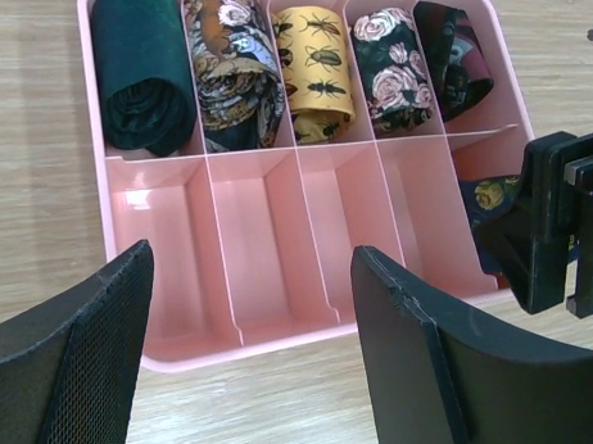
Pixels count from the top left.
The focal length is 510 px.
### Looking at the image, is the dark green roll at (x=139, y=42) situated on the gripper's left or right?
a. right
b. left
b

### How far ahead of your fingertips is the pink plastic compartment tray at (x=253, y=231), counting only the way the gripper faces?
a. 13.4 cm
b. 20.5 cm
a

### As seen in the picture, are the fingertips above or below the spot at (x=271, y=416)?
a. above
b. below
a

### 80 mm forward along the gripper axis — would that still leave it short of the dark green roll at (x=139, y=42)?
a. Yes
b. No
a

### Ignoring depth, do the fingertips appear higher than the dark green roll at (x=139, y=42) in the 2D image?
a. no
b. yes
a

